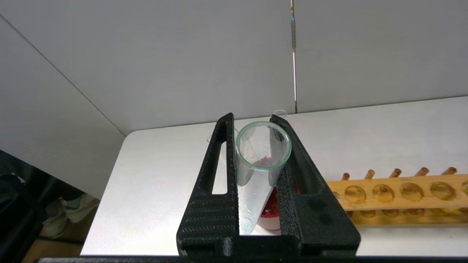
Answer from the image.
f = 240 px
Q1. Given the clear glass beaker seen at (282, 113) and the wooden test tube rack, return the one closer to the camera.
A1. The wooden test tube rack

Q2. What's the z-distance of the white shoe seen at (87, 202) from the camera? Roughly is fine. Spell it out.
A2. One hundred twenty-seven centimetres

